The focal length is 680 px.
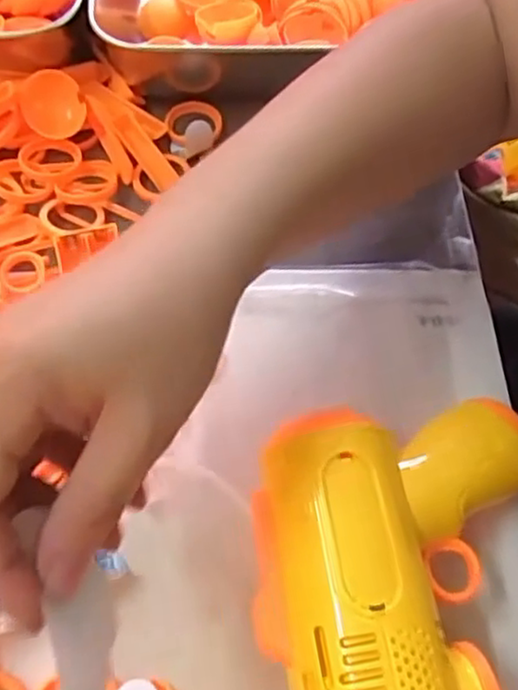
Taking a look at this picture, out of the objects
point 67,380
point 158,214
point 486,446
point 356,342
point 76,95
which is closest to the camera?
point 67,380

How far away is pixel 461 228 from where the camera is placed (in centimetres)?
37.6

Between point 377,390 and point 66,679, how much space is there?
7.44 inches

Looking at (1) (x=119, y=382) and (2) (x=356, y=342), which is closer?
(1) (x=119, y=382)

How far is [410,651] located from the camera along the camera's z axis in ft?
0.776

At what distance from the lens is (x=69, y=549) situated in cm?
19.7

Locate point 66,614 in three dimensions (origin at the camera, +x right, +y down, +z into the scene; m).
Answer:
(-0.054, 0.075, 0.203)

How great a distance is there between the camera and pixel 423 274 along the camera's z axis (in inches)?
14.27

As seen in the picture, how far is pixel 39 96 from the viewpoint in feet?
1.240

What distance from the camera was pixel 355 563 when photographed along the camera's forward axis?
0.247 meters

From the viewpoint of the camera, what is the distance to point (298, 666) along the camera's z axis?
0.246 meters

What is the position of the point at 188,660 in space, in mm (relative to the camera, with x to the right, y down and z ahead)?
(-27, 121, 282)

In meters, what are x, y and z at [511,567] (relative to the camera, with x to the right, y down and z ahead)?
(0.107, 0.092, 0.301)

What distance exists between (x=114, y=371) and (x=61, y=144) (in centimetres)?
24.4

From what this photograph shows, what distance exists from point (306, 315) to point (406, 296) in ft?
0.174

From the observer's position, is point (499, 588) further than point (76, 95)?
No

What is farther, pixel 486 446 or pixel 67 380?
pixel 486 446

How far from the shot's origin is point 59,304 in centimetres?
18.9

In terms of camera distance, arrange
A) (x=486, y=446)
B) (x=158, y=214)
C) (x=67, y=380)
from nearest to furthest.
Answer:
(x=67, y=380), (x=158, y=214), (x=486, y=446)

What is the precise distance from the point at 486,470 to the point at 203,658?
13.5cm

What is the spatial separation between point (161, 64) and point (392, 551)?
29.3 cm

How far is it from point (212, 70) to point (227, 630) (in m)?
0.299

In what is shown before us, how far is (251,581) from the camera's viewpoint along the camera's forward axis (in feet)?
0.966
